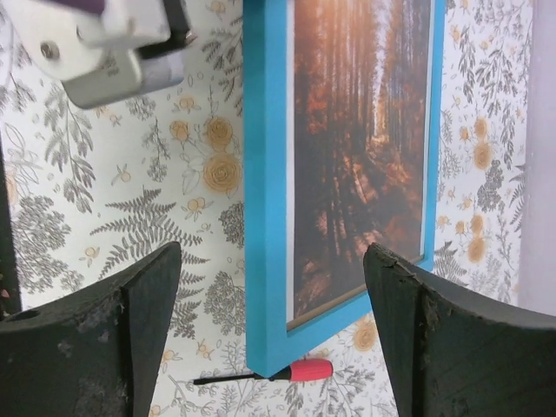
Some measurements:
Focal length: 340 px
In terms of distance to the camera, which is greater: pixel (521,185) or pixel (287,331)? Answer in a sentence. Between pixel (287,331) and pixel (521,185), the one that lies farther from the camera is pixel (521,185).
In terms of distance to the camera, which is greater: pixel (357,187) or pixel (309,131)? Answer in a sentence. Between pixel (309,131) and pixel (357,187), the one that lies farther from the camera is pixel (357,187).
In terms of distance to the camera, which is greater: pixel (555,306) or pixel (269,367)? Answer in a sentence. Between pixel (269,367) and pixel (555,306), the one that lies farther from the camera is pixel (555,306).
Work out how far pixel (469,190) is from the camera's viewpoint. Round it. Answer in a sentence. Judging by eye, pixel (469,190) is 0.51 m from the camera.
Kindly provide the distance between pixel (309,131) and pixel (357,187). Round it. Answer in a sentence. From pixel (309,131) to pixel (357,187) it is 0.08 m.
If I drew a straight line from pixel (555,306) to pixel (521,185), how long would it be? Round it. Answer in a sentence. The Euclidean distance from pixel (555,306) to pixel (521,185) measures 0.21 m.
